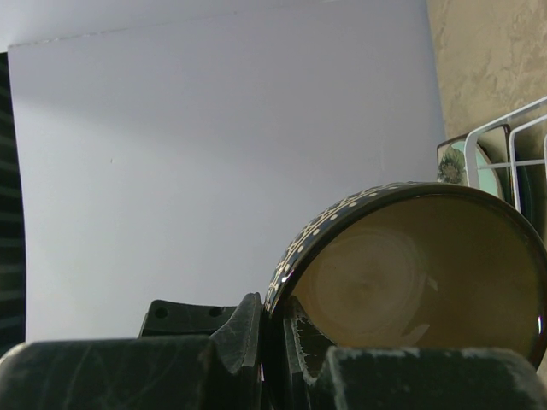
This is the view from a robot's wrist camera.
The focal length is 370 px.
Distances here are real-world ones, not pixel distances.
Point (x=334, y=60) lies at a distance from point (x=161, y=244) of about 0.529 m.
From the viewpoint of this photo, point (x=351, y=78) is 0.763 m away.
From the lens, point (x=485, y=262) is about 0.148 m away.
Between point (x=537, y=310) and point (x=334, y=60), the one lying at greater depth is point (x=334, y=60).
The camera depth at point (x=361, y=44) is 0.764 m.
Seen from the camera, point (x=161, y=244) lies at a depth of 0.787 m.
Point (x=443, y=90) is at a depth of 0.701 m.
